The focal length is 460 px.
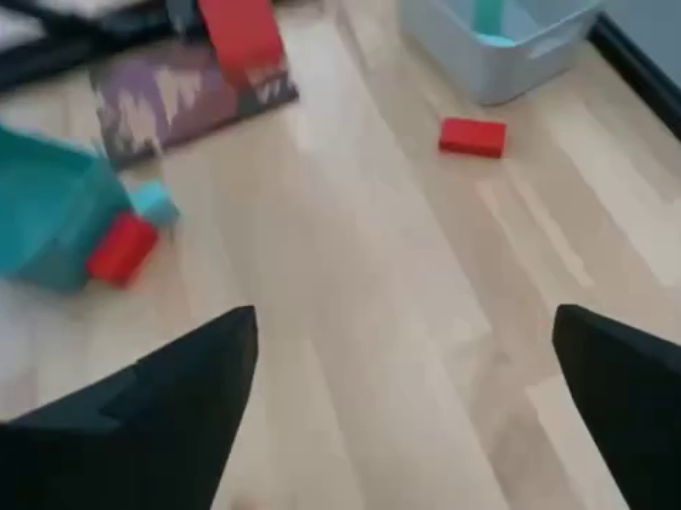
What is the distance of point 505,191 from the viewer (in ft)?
1.378

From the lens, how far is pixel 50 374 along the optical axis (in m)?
0.399

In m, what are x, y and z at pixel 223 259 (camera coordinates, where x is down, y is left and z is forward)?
(0.004, 0.107, 0.426)

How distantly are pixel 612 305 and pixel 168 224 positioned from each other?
1.326 feet

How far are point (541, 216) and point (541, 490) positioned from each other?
22.3 centimetres

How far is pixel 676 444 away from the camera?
0.067 m

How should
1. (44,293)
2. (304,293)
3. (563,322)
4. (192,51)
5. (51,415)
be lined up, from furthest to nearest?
(192,51) → (44,293) → (304,293) → (563,322) → (51,415)

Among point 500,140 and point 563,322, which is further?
point 500,140

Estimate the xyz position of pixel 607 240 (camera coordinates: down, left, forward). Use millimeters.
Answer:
(-13, -231, 387)

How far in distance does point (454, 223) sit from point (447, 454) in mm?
193

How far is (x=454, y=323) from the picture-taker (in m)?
0.373

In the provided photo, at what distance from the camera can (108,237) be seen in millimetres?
418

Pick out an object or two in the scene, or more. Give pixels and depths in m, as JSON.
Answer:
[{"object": "teal tray", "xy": [0, 199], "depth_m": 0.484}, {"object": "light cyan block", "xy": [153, 203], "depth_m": 0.429}]

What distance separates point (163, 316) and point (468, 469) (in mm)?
280

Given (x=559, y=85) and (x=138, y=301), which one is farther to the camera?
(x=559, y=85)

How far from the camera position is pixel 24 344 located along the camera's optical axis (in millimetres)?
415

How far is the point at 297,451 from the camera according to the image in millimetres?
346

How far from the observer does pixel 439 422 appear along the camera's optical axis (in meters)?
0.342
